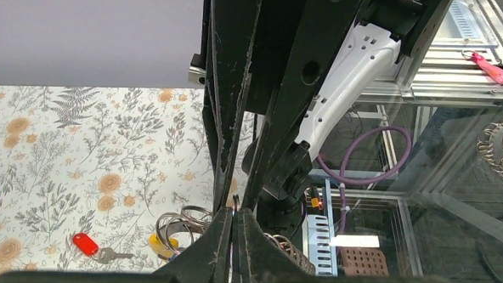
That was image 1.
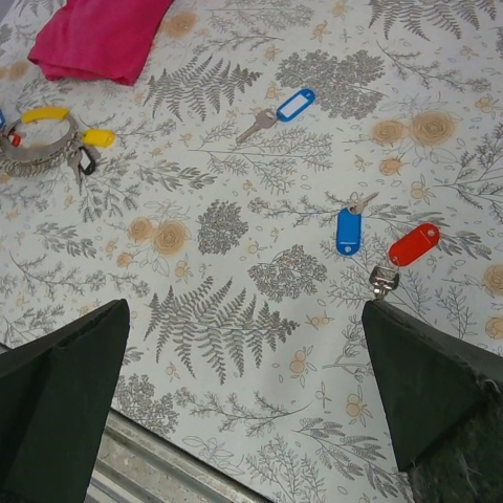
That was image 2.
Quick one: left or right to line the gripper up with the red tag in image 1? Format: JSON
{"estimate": "left"}

